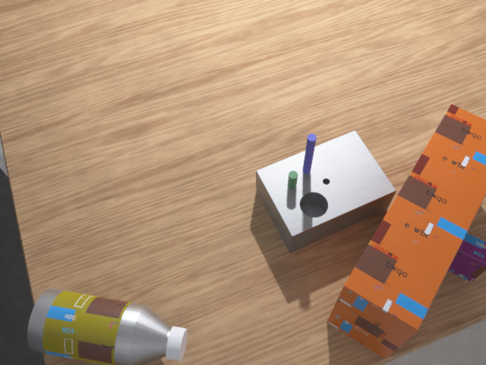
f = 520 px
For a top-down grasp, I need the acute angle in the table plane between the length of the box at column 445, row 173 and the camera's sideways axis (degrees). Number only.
56
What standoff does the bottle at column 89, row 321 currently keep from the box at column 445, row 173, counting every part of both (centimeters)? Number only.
14
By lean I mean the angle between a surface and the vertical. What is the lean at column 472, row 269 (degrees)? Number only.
0
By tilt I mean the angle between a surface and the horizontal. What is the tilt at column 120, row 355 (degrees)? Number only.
49
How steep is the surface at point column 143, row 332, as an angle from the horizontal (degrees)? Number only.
32
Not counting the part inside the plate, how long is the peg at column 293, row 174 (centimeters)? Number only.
2
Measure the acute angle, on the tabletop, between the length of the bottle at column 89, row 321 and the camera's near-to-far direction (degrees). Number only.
77
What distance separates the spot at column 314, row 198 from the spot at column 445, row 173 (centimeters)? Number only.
14
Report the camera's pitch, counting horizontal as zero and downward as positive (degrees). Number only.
61
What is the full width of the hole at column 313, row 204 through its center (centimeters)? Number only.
3
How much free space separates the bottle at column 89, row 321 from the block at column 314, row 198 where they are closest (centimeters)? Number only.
14
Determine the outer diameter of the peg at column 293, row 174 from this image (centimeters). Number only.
1
